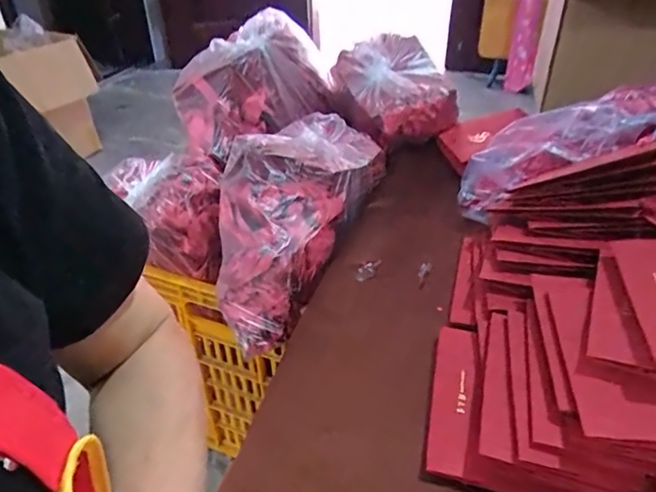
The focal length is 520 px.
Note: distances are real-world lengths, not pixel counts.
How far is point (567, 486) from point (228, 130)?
606 mm

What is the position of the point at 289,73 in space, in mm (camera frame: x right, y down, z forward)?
(-58, -261, 791)

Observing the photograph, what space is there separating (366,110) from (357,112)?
0.065ft

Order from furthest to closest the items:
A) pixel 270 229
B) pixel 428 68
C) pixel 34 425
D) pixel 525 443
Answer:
pixel 428 68 → pixel 270 229 → pixel 525 443 → pixel 34 425

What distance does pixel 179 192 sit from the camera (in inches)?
27.80

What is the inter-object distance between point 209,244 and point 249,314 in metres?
0.145

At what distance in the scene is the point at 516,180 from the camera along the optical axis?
0.617 m

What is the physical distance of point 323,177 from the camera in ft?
1.984

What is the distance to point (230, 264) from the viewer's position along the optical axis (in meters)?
0.653

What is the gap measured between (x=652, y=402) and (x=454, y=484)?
0.452 feet

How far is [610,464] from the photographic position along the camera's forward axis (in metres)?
0.323

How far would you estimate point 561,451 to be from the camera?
0.330 m

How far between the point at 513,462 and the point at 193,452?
0.661ft

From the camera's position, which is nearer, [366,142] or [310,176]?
[310,176]

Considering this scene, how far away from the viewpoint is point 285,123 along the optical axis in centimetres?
76.5

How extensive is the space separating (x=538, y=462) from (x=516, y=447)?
1.5 centimetres

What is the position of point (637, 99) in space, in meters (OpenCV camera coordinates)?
(0.382, -0.180, 0.643)

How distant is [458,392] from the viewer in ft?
1.356

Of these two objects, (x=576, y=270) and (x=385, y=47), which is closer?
(x=576, y=270)

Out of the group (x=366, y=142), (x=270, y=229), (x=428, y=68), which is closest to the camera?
(x=270, y=229)

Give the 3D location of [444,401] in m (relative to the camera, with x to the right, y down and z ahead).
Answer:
(0.092, 0.123, 0.411)

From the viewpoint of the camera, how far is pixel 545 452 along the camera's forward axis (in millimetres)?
333

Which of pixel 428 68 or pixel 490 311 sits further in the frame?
pixel 428 68
